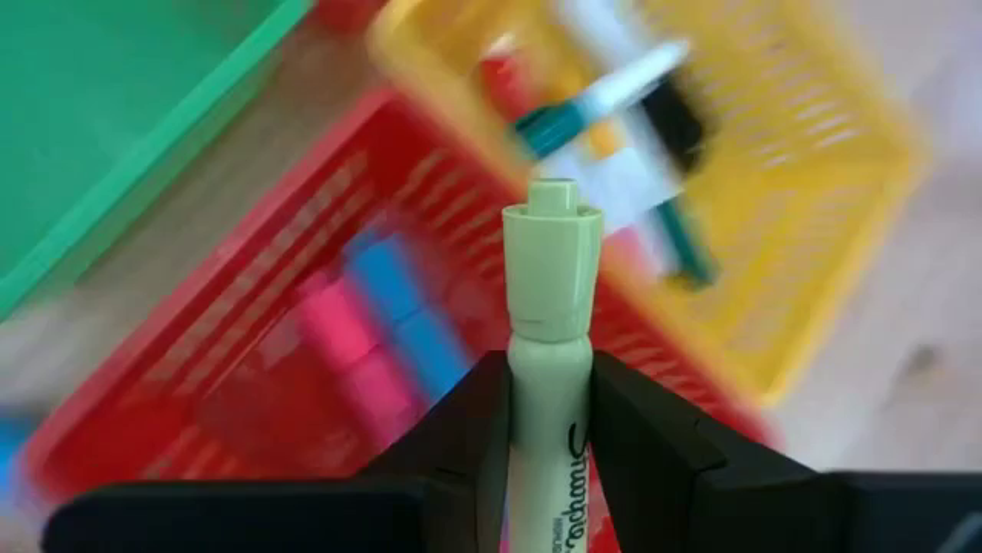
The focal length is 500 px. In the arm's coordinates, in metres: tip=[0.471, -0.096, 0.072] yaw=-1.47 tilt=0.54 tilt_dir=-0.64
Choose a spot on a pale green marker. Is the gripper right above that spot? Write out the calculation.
Pale green marker: at (554, 228)
Spot straight below the gripper: (459, 345)
Offset right in the image ≈ -0.014 m (measured parallel to the ground, though from here the point appears right of the landing spot)
Offset up in the image ≈ 0.025 m
Image right, in the arm's axes = (cos(yaw), sin(yaw)) = (cos(-1.47), sin(-1.47)) = (0.101, -0.995)
Image up, in the arm's axes = (-sin(yaw), cos(yaw)) = (0.995, 0.101)
Move = offset right * image right + offset up * image up = -0.014 * (0.101, -0.995) + 0.025 * (0.995, 0.101) = (0.023, 0.016) m
Goal = tip + move = (0.471, -0.096) + (0.023, 0.016) = (0.494, -0.080) m
Distance to move = sqrt(0.023^2 + 0.016^2) = 0.028 m
Lined up (within 0.02 m)? 0.028 >= 0.02, so no
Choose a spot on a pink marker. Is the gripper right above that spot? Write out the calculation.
Pink marker: at (332, 312)
Spot straight below the gripper: (459, 345)
Offset right in the image ≈ -0.040 m
Offset up in the image ≈ 0.011 m
Image right, in the arm's axes = (cos(yaw), sin(yaw)) = (cos(-1.47), sin(-1.47)) = (0.101, -0.995)
Image up, in the arm's axes = (-sin(yaw), cos(yaw)) = (0.995, 0.101)
Move = offset right * image right + offset up * image up = -0.040 * (0.101, -0.995) + 0.011 * (0.995, 0.101) = (0.007, 0.041) m
Goal = tip + move = (0.471, -0.096) + (0.007, 0.041) = (0.478, -0.055) m
Distance to move = sqrt(0.007^2 + 0.041^2) = 0.042 m
Lined up (within 0.02 m)? 0.042 >= 0.02, so no
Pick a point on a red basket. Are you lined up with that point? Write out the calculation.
Red basket: at (200, 406)
Spot straight below the gripper: (459, 345)
Offset right in the image ≈ -0.077 m
Offset up in the image ≈ -0.017 m
Image right, in the arm's axes = (cos(yaw), sin(yaw)) = (cos(-1.47), sin(-1.47)) = (0.101, -0.995)
Image up, in the arm's axes = (-sin(yaw), cos(yaw)) = (0.995, 0.101)
Move = offset right * image right + offset up * image up = -0.077 * (0.101, -0.995) + (-0.017) * (0.995, 0.101) = (-0.025, 0.075) m
Goal = tip + move = (0.471, -0.096) + (-0.025, 0.075) = (0.446, -0.021) m
Distance to move = sqrt((-0.025)^2 + 0.075^2) = 0.079 m
Lined up (within 0.02 m)? 0.079 >= 0.02, so no
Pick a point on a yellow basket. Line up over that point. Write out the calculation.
Yellow basket: at (800, 186)
Spot straight below the gripper: (459, 345)
Offset right in the image ≈ 0.138 m
Offset up in the image ≈ 0.060 m
Image right, in the arm's axes = (cos(yaw), sin(yaw)) = (cos(-1.47), sin(-1.47)) = (0.101, -0.995)
Image up, in the arm's axes = (-sin(yaw), cos(yaw)) = (0.995, 0.101)
Move = offset right * image right + offset up * image up = 0.138 * (0.101, -0.995) + 0.060 * (0.995, 0.101) = (0.074, -0.131) m
Goal = tip + move = (0.471, -0.096) + (0.074, -0.131) = (0.545, -0.227) m
Distance to move = sqrt(0.074^2 + (-0.131)^2) = 0.150 m
Lined up already (within 0.02 m)? 0.150 >= 0.02, so no
